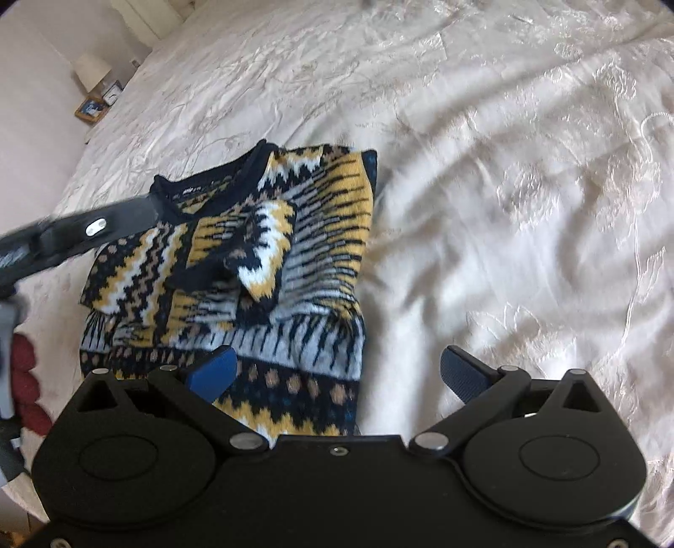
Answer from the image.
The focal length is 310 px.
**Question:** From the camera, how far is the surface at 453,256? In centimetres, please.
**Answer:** ~20.5 cm

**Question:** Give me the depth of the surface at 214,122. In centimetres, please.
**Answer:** ~43.0 cm

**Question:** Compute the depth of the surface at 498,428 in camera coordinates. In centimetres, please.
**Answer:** ~5.6 cm

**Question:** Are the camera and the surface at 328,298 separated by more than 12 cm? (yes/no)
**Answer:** yes

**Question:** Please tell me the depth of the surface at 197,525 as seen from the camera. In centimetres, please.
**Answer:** ~3.3 cm

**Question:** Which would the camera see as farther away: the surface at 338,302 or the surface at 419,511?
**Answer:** the surface at 338,302

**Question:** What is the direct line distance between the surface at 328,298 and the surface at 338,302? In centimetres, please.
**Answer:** ~0.7 cm

